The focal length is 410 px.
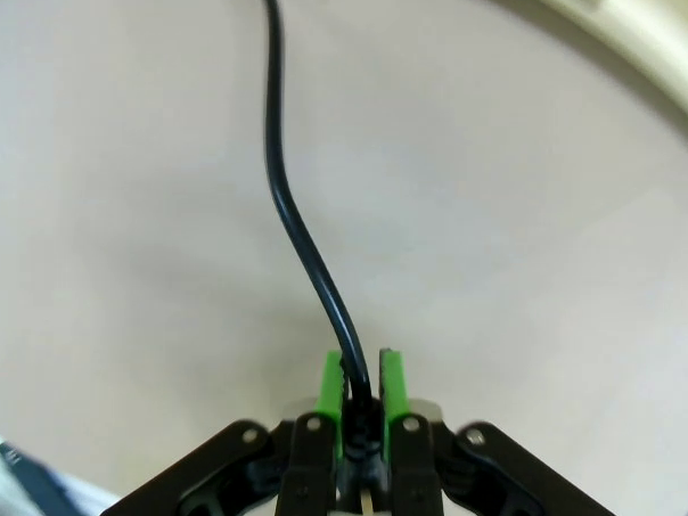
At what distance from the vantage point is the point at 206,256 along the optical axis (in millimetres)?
219

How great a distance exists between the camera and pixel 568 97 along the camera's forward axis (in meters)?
0.239

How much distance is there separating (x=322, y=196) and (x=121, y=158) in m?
0.119

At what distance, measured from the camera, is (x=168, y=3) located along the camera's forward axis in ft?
0.666

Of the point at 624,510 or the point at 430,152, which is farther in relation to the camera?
the point at 624,510

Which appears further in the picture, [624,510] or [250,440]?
[624,510]

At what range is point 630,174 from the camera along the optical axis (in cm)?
25.0

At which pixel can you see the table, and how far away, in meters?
[516, 267], 0.242 meters

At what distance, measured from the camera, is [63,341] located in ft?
0.690

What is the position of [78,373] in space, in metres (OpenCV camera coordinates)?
(-0.166, 0.071, 0.213)

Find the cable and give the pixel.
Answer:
[294,220]

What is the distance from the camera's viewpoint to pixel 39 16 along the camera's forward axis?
0.622ft

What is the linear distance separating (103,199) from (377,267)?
0.539 feet

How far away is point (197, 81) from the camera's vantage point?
0.210m

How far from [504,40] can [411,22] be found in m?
0.064

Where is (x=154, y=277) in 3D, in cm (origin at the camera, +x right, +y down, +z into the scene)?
(-10.7, 1.1, 21.6)

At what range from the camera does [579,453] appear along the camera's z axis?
263 millimetres

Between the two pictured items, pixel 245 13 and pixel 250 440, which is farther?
pixel 245 13

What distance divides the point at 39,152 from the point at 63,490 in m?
0.394
